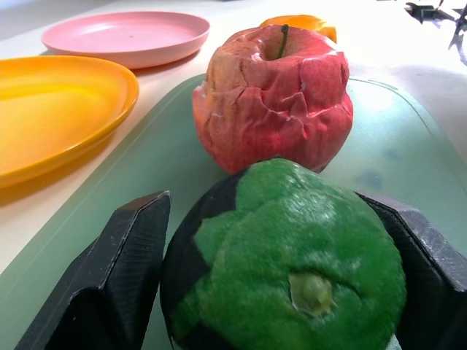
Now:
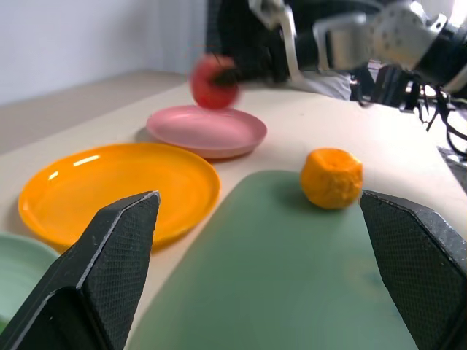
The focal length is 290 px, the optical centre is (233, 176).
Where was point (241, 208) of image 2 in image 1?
[173, 122]
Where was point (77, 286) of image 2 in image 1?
on the gripper
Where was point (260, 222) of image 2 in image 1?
hidden
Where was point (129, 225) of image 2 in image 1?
on the gripper
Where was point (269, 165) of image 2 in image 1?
hidden
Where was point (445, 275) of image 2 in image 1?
on the gripper
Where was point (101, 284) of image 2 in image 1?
on the gripper
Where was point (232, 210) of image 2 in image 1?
[160, 125]
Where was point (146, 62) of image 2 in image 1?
out of view
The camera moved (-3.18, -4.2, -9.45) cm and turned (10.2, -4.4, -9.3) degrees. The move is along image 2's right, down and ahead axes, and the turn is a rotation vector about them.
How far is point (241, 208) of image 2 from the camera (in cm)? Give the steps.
Same point in image 1: (173, 122)
Lens distortion: small
Corrected for the turn = (173, 122) rotated by (-10.2, 4.4, 9.3) degrees = (202, 167)
Disparity in y = 167 - 208 = -41 px
Pixels from centre = 167 - 176 = -9 px
Depth = (focal length * move down - pixels from centre * move ahead) / disparity = (290 * (-4.2) - (-9) * (-9.45)) / (-41) = (-1218 - 85.05) / (-41) = -1303.05 / (-41) = 31.8 cm
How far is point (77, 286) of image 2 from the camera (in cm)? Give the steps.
Same point in image 1: it moves with the camera, so can't triangulate
Estimated depth ~ 5.5 cm
